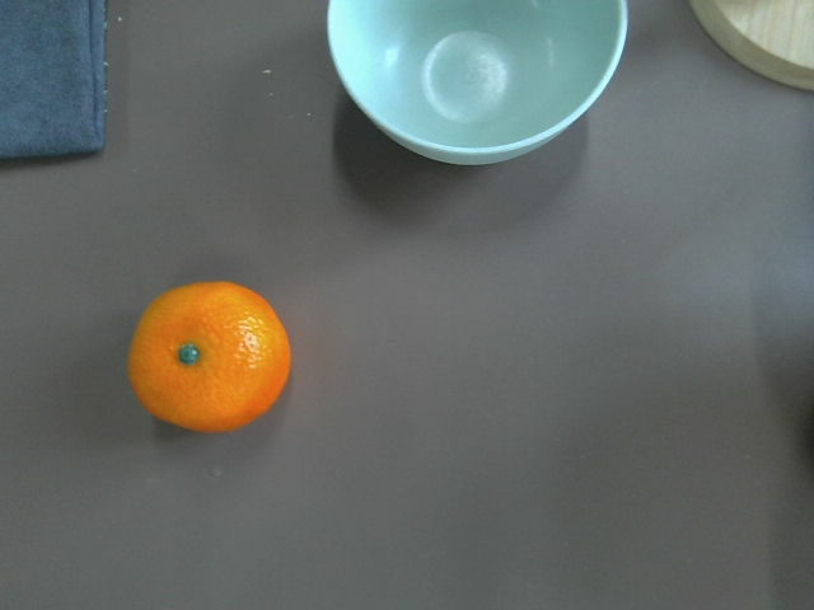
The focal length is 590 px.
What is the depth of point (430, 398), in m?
0.298
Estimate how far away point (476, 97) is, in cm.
31.5
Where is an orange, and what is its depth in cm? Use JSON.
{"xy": [210, 350], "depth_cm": 25.3}
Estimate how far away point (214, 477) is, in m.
0.299
